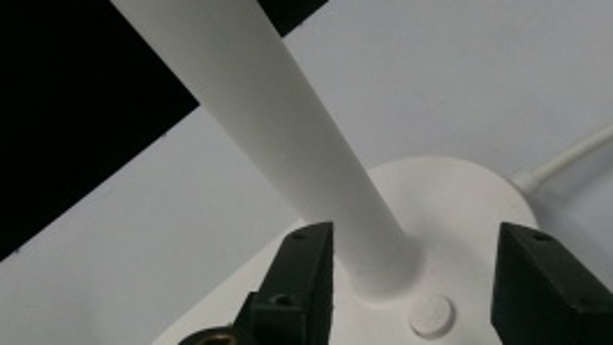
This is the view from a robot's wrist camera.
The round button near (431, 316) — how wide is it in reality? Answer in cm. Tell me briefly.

The width of the round button near (431, 316) is 1.4 cm.

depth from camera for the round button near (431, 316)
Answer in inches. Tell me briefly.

The estimated depth of the round button near (431, 316) from the camera is 6.1 in.

